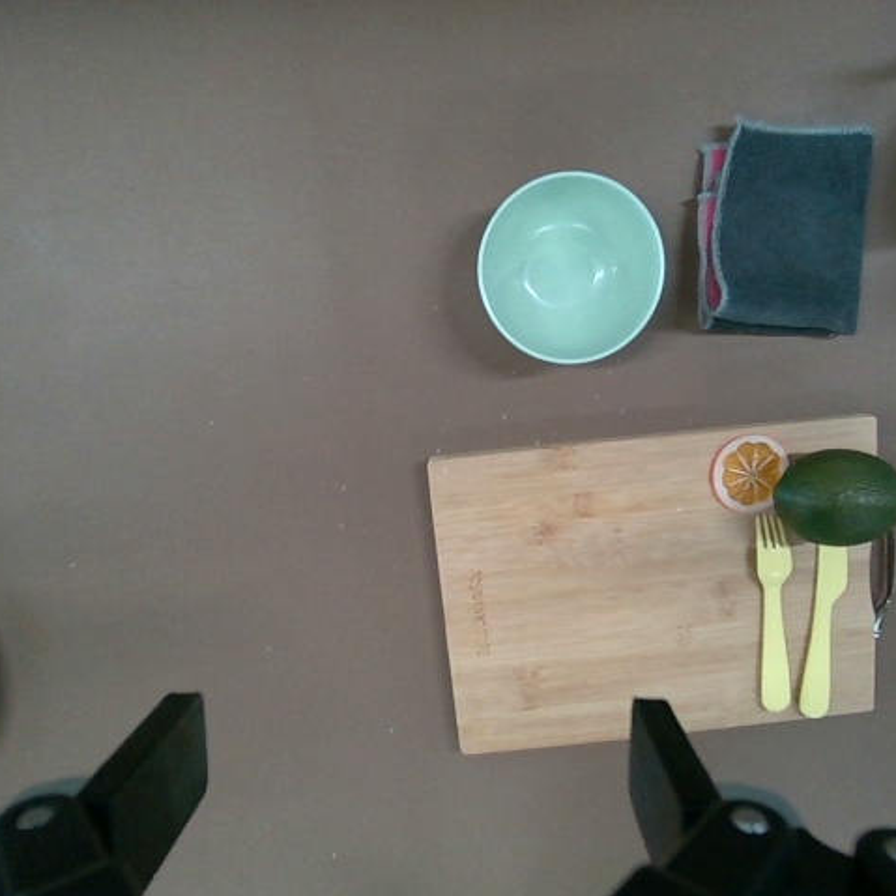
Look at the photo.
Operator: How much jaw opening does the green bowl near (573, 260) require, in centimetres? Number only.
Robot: 12.0
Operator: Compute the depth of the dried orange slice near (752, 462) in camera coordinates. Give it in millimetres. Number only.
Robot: 520
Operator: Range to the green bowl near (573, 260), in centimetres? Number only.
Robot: 49.8
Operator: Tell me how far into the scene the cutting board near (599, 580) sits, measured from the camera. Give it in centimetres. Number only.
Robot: 54.1
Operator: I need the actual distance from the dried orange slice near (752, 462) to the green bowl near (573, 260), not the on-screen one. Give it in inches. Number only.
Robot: 7.6
